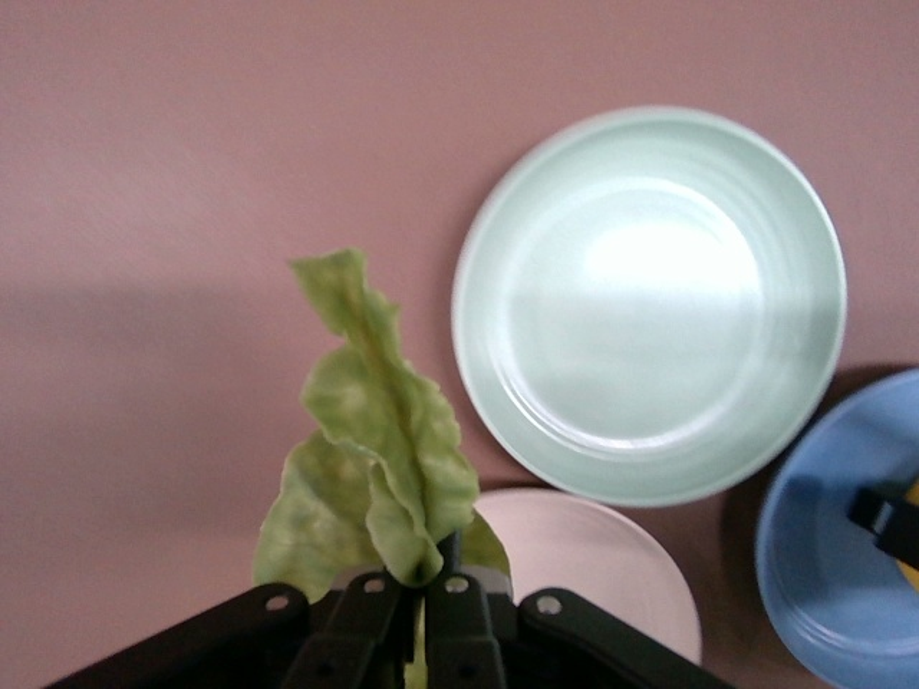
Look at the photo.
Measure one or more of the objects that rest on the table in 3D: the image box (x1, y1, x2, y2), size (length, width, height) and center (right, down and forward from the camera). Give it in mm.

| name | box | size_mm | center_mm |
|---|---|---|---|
| light green plate | [452, 108, 846, 505] | [195, 194, 25] | [96, -16, 291] |

